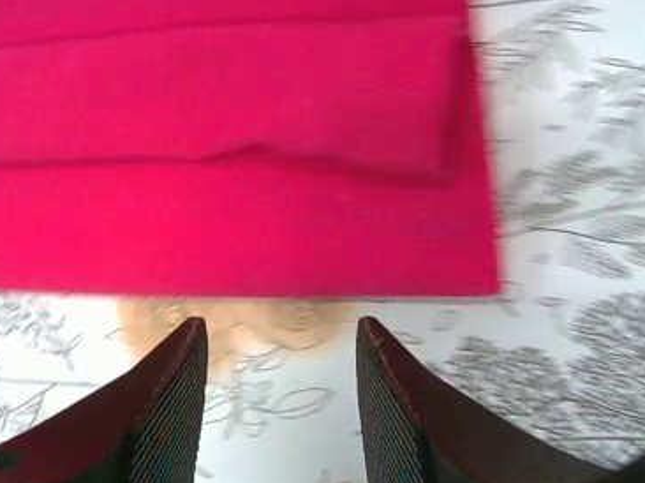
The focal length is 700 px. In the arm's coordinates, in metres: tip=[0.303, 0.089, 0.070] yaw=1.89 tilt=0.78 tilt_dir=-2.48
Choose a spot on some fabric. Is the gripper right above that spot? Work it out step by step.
Fabric: pixel (60, 50)
Going straight down, the gripper lands at: (345, 282)
Error right in the image ≈ -0.092 m
Error up in the image ≈ 0.070 m
Image right, in the arm's axes = (cos(yaw), sin(yaw)) = (cos(1.89), sin(1.89)) = (-0.314, 0.949)
Image up, in the arm's axes = (-sin(yaw), cos(yaw)) = (-0.949, -0.314)
Move = error right × image right + error up × image up = -0.092 × (-0.314, 0.949) + 0.070 × (-0.949, -0.314) = (-0.038, -0.109) m
Target = tip + move = (0.303, 0.089) + (-0.038, -0.109) = (0.265, -0.020) m
Length of the move = √((-0.038)² + (-0.109)²) = 0.115 m
Lined up (within 0.02 m)? 0.115 ≥ 0.02, so no
